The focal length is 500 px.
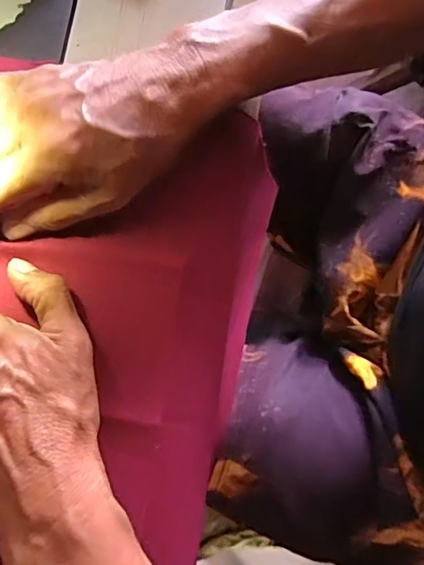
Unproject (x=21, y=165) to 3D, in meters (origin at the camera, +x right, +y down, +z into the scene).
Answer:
(-0.089, -0.055, 0.215)

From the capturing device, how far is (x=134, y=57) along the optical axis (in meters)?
0.240

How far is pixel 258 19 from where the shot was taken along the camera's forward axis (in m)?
0.249

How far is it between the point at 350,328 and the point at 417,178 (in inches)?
5.65

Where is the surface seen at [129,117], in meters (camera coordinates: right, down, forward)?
(-0.040, -0.079, 0.227)

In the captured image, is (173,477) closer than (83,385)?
No

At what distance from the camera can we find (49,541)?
8.24 inches

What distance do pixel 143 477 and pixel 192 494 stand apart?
2.8 centimetres

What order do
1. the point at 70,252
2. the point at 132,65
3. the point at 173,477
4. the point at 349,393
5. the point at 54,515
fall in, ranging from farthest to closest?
1. the point at 349,393
2. the point at 173,477
3. the point at 70,252
4. the point at 132,65
5. the point at 54,515

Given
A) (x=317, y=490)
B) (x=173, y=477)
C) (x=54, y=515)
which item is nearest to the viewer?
(x=54, y=515)

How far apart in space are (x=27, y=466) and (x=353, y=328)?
30.8 centimetres

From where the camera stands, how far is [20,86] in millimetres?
233

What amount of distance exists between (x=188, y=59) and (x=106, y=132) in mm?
58

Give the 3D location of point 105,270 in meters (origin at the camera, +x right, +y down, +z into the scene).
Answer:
(-0.059, -0.008, 0.266)

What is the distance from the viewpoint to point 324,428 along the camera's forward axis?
41.7 cm

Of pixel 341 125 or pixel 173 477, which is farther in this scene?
pixel 341 125

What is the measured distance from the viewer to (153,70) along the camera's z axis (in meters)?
0.233

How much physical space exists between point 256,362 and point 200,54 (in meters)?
0.269

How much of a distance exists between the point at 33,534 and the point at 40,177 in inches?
5.98

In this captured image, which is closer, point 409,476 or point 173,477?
point 173,477

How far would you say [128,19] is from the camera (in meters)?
0.288

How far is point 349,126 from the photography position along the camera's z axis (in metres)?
0.469

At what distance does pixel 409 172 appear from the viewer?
1.550ft
